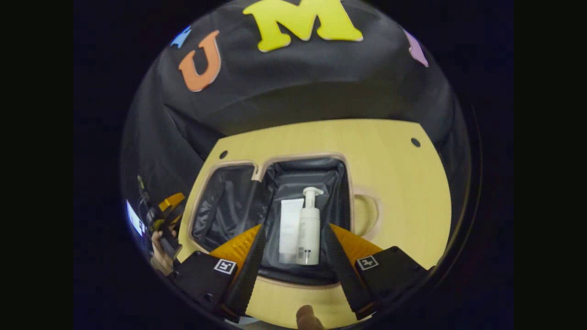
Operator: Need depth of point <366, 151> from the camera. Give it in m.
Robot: Roughly 0.411 m from the viewpoint.
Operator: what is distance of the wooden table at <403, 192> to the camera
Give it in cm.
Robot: Somewhere near 31.3 cm.
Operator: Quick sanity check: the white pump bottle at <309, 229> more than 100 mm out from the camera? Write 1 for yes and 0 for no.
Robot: 1
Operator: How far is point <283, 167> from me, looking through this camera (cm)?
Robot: That's 37.9 cm.
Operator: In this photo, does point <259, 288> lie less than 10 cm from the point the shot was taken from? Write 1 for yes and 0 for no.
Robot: 0
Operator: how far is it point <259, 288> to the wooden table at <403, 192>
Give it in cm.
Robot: approx 44.5 cm
